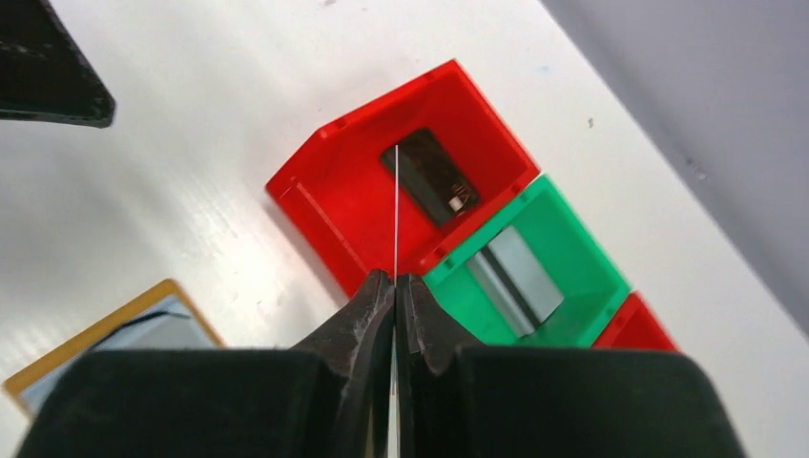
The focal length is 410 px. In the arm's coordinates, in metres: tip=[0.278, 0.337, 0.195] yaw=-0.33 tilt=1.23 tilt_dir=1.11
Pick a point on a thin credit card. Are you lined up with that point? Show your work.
Thin credit card: at (433, 181)
Spot straight below the gripper: (309, 324)
Offset right in the picture ~ 0.098 m
Offset up in the picture ~ 0.129 m
Picture right, in the arm's axes = (cos(yaw), sin(yaw)) = (cos(-0.33), sin(-0.33)) = (0.946, -0.324)
Picture up, in the arm's axes = (-sin(yaw), cos(yaw)) = (0.324, 0.946)
Move = offset right * picture right + offset up * picture up = 0.098 * (0.946, -0.324) + 0.129 * (0.324, 0.946) = (0.135, 0.090) m
New position = tip + move = (0.278, 0.337) + (0.135, 0.090) = (0.413, 0.427) m
Length of the move = sqrt(0.135**2 + 0.090**2) = 0.162 m
Lined up (within 0.02 m)? 0.162 >= 0.02, so no
